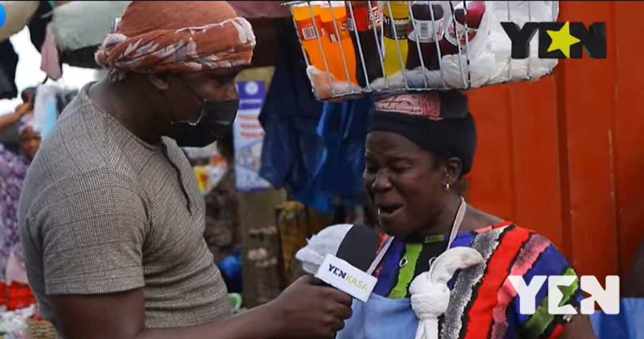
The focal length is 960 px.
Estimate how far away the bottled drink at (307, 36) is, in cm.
269.5
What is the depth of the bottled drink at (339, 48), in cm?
264.6
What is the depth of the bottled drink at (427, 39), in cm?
247.3
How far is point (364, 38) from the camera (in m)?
2.59
